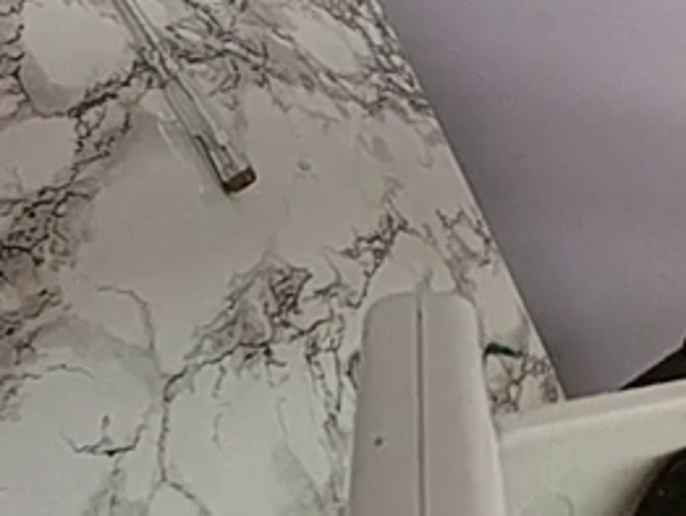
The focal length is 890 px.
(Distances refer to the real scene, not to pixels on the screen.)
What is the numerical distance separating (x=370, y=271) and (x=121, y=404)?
0.714ft

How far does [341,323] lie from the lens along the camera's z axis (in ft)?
1.388

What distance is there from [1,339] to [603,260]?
54.8 cm

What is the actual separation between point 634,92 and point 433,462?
0.634 m

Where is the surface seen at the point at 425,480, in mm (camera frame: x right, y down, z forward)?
(8, 22, 86)

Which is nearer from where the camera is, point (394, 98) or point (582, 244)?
point (394, 98)

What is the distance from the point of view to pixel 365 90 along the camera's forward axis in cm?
57.7

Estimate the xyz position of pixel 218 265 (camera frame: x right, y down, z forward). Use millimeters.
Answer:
(-50, 3, 356)

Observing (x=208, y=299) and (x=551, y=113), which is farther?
(x=551, y=113)

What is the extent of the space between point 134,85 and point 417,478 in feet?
0.988

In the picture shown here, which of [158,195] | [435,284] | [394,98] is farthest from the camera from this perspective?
[394,98]

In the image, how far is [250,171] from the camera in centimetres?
38.2

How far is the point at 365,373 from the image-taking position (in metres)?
0.107

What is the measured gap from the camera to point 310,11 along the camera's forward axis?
1.815 ft

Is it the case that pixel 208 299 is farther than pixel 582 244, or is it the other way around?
pixel 582 244

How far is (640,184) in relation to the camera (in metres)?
0.675

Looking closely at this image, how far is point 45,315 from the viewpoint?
0.266 metres

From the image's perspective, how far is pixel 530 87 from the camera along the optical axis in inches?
27.33

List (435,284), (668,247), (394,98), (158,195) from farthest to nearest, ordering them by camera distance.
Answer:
(668,247), (394,98), (435,284), (158,195)

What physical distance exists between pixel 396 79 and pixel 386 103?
0.160 ft

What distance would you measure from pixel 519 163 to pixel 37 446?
1.767 feet

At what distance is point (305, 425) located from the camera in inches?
14.21

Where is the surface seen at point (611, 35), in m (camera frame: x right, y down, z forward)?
(0.207, -0.179, 0.662)
